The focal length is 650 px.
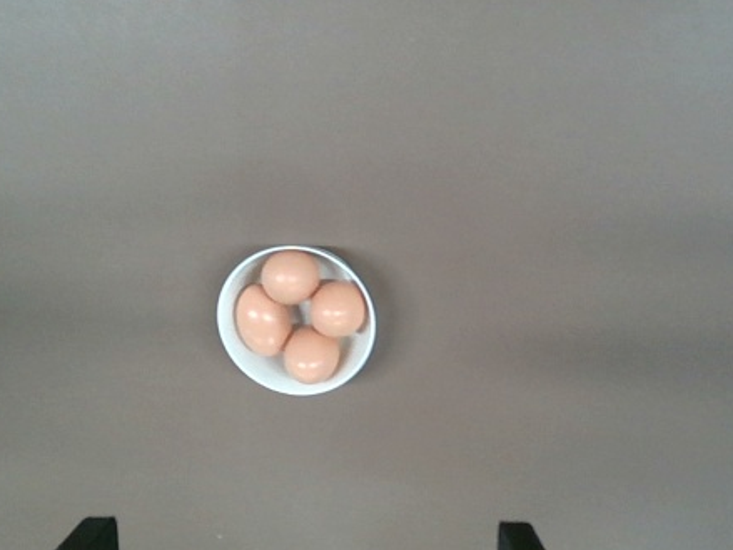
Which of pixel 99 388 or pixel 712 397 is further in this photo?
pixel 99 388

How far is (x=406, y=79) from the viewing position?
46.6cm

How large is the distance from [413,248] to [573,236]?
120 millimetres

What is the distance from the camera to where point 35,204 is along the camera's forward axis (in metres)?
0.520

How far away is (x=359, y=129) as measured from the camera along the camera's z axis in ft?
1.572

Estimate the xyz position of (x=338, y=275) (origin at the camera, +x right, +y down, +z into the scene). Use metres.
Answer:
(-0.022, 0.000, 0.500)

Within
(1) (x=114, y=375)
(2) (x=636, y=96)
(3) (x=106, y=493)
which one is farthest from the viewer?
(3) (x=106, y=493)

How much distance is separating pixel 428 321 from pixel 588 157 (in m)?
0.171

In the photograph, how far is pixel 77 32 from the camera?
477 mm

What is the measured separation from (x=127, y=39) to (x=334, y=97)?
158 millimetres

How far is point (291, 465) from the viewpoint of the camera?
572mm

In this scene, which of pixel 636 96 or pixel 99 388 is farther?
pixel 99 388

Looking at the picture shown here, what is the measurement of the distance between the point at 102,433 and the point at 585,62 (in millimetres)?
505

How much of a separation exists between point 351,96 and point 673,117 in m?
0.227

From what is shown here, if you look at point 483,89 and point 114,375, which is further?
point 114,375

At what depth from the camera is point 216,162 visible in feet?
1.628

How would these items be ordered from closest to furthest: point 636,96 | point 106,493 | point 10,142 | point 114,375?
1. point 636,96
2. point 10,142
3. point 114,375
4. point 106,493

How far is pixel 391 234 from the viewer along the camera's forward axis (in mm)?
500

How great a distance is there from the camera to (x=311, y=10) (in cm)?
45.8

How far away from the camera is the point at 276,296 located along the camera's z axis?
0.471 m

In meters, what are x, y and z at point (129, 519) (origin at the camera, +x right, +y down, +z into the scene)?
(-0.228, 0.234, 0.607)

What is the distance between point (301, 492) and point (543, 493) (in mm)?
215

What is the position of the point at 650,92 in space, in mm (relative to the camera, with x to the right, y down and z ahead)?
(197, -126, 454)
